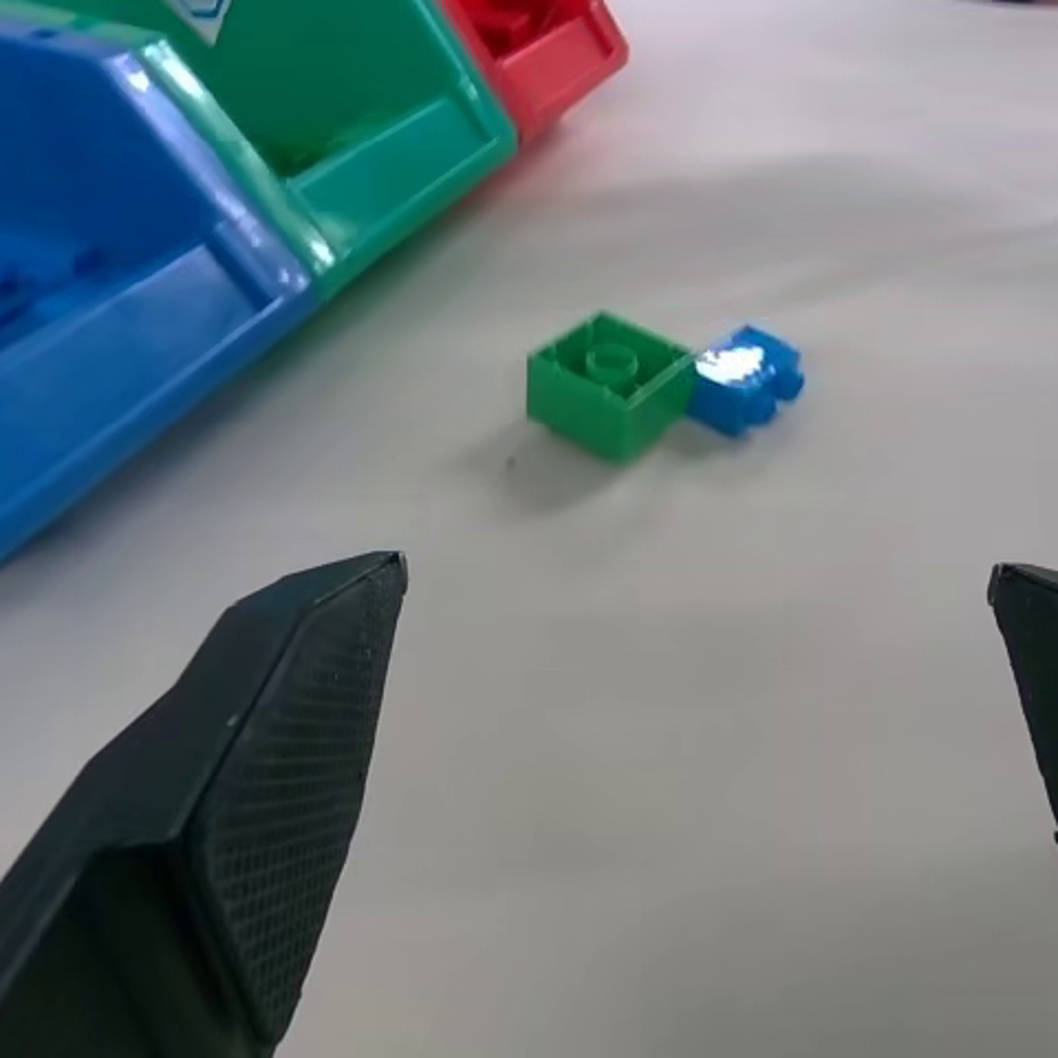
Is the green block at x=611, y=384 small enough across to fit a 0.02 m opening? (yes/no) No.
